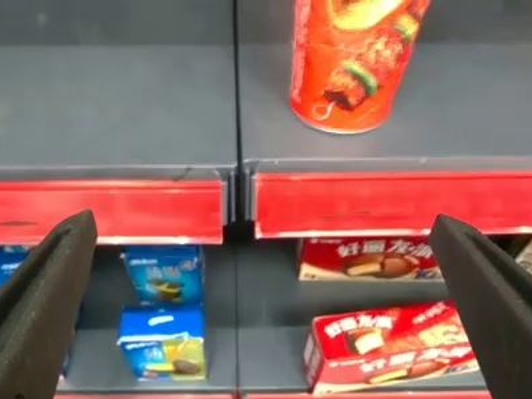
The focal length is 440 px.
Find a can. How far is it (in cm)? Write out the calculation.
Pixel: (354, 34)
Edges: (294, 66), (404, 66)
Apparent span = 404 - 294 = 110 px
Real span ≈ 6.3 cm
Depth = focal length × real span / apparent span = 440 × 6.3 / 110 = 25.2 cm
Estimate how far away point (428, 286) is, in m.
0.695
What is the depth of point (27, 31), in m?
0.360
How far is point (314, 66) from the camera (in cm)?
25.2
